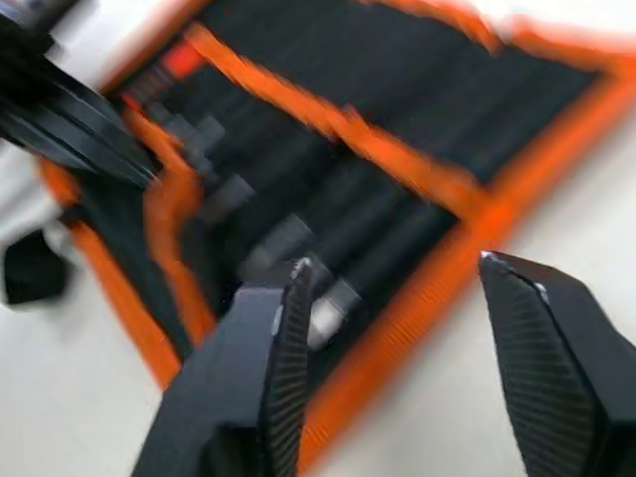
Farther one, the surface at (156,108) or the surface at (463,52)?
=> surface at (156,108)
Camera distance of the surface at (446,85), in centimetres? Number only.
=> 16.8
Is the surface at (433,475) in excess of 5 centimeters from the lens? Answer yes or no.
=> Yes.
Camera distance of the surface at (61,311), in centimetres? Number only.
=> 19.3
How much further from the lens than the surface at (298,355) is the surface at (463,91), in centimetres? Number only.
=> 8.8
